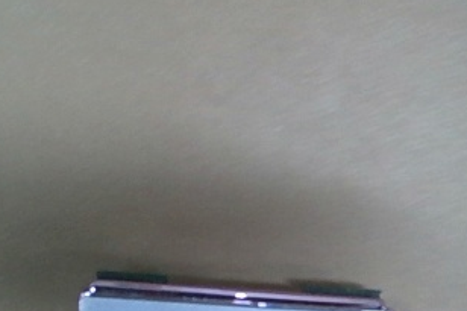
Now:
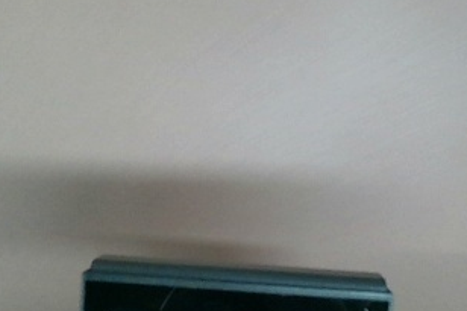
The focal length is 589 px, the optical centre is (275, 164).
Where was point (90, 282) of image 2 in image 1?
moved
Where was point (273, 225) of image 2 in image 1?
out of view
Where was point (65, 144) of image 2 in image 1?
out of view
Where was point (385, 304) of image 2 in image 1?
moved
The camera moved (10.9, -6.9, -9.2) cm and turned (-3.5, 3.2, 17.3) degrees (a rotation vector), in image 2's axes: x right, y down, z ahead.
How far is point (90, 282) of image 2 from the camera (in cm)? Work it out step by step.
Match in image 1: it moved, so can't triangulate
Depth ≈ 13.3 cm
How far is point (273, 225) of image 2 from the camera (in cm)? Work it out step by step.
Match in image 1: out of view, so can't triangulate
Depth ≈ 25.3 cm
